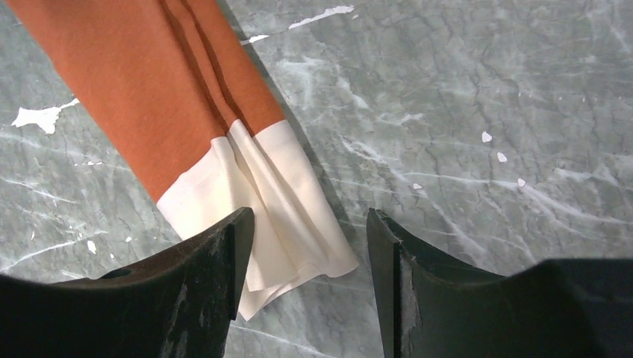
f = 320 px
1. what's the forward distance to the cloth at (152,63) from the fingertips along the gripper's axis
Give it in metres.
0.059 m ahead.
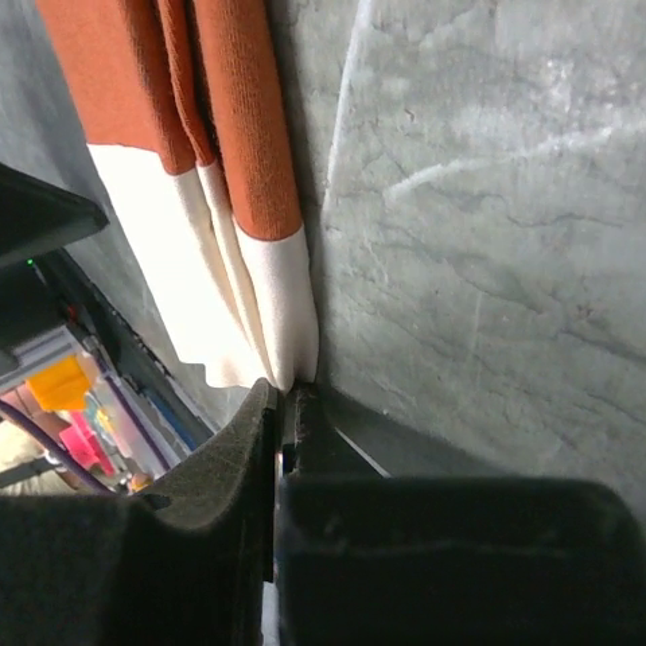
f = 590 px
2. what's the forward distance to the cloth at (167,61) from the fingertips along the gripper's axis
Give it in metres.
0.018 m ahead.
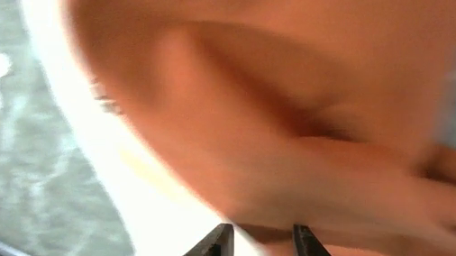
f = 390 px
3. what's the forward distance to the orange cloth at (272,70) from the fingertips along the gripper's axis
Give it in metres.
0.012 m ahead.
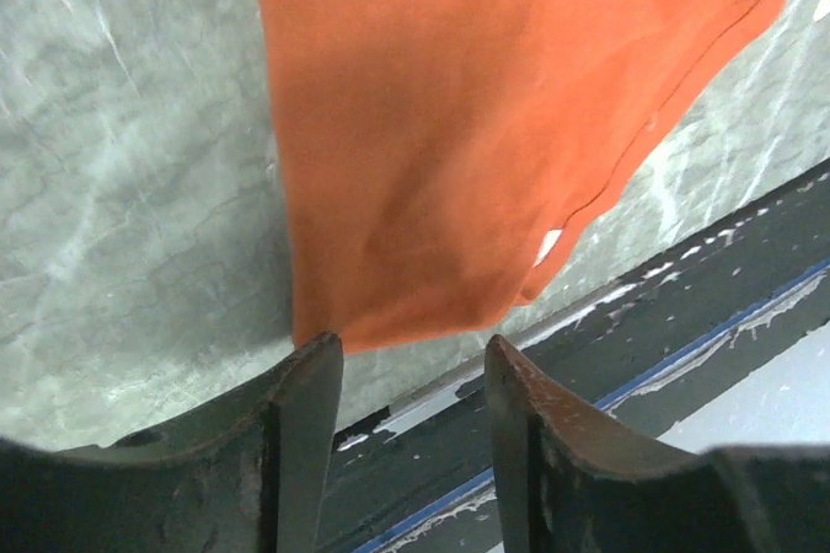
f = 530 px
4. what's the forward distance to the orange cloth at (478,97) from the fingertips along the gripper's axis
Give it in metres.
0.048 m ahead.
